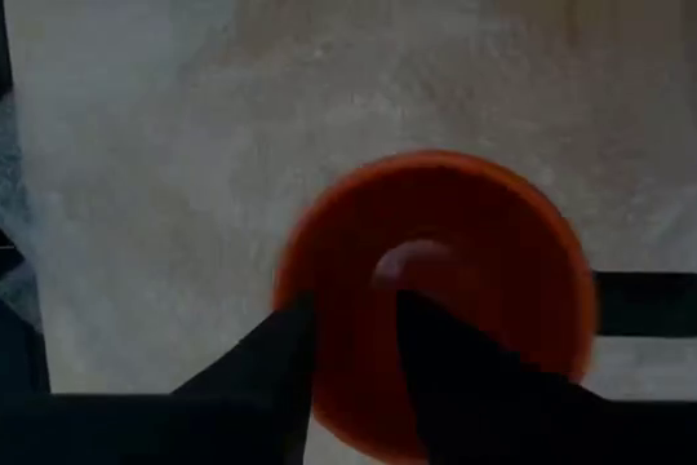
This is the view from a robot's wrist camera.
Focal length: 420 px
1. In gripper-forward terms, how far away is the dark handle at (653, 304) from the tips?
A. 0.017 meters B. 0.048 meters C. 0.029 meters D. 0.080 meters
D. 0.080 meters
2. need to line the fingers up with the dark handle at (653, 304), which way, left or right?
A. left B. right
B. right
